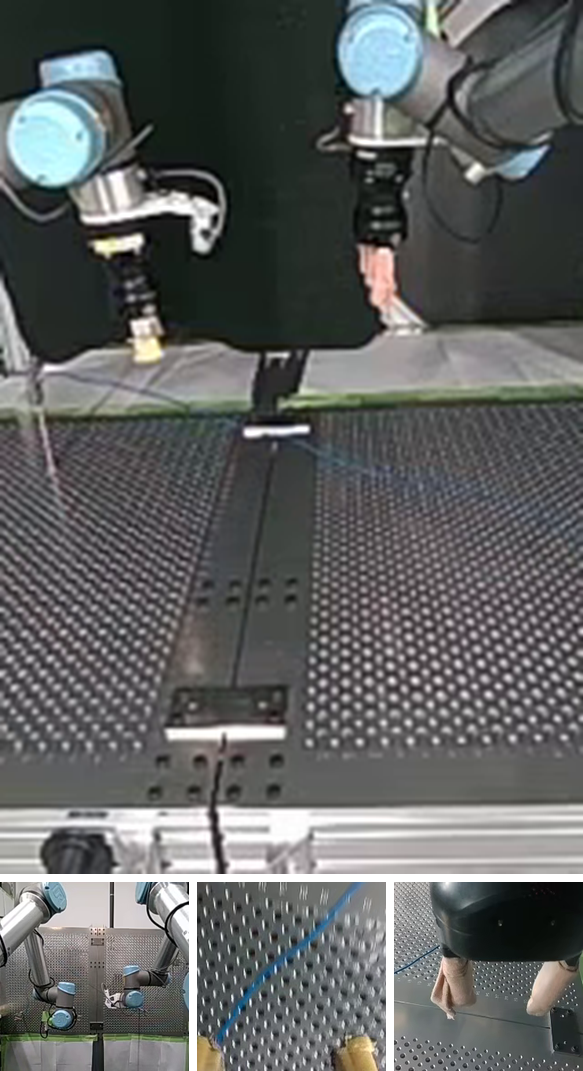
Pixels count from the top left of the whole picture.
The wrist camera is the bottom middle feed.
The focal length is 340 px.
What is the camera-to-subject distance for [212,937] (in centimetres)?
34.7

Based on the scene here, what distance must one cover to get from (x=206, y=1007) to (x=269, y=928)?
110 mm

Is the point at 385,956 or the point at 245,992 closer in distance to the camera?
the point at 385,956

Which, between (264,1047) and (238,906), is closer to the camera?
(238,906)

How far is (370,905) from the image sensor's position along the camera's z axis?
1.067ft

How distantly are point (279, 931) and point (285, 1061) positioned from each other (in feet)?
0.464

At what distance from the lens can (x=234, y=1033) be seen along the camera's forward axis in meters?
0.370

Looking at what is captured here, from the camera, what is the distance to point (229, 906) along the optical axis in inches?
13.30

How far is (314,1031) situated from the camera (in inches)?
14.19

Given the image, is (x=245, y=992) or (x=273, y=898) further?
(x=245, y=992)

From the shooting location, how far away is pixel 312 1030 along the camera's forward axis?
0.361 meters

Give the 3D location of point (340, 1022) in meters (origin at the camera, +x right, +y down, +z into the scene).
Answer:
(0.051, 0.048, 0.355)

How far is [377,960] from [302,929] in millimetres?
79

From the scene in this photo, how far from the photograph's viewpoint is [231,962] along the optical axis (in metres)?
0.351

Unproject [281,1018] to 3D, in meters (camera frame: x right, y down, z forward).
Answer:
(-0.010, 0.044, 0.363)

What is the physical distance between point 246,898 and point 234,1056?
0.565 feet

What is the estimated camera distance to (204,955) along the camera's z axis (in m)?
0.354

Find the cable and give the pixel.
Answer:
(290, 954)
